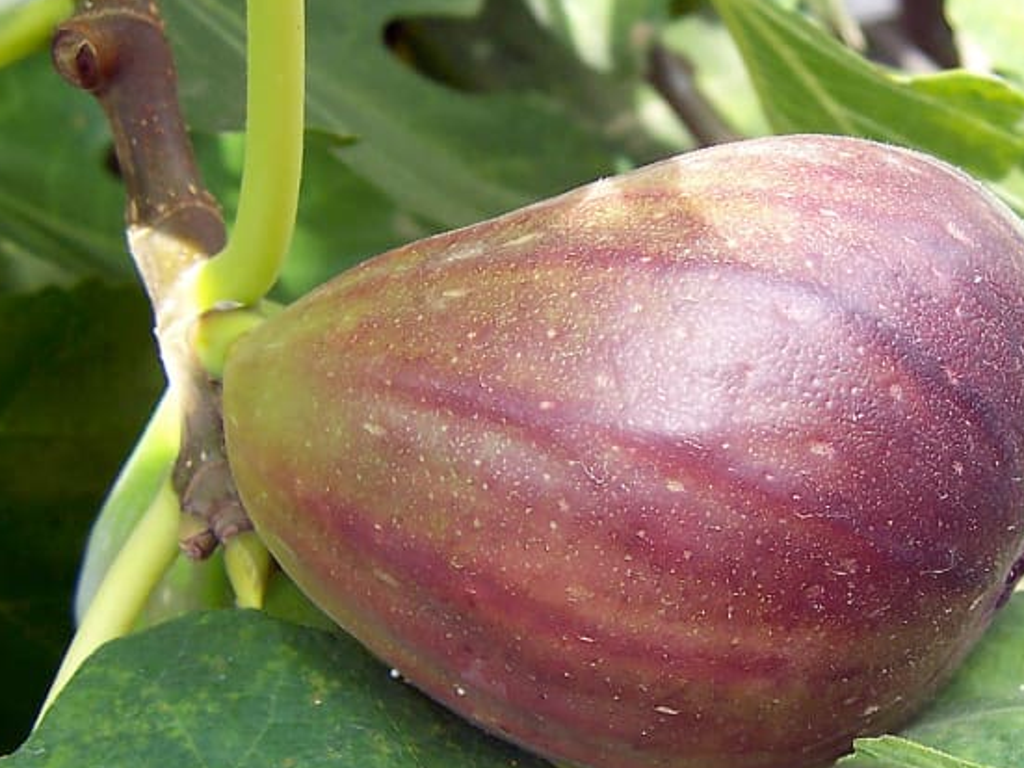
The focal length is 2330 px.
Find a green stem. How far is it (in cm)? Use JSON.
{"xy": [125, 584], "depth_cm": 16.0}
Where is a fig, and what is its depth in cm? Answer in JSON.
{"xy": [677, 456], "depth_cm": 13.8}
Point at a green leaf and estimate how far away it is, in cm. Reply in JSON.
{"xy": [991, 155], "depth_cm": 19.3}
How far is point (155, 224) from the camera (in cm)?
17.3
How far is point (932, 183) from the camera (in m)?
0.150
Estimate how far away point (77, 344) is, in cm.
19.8
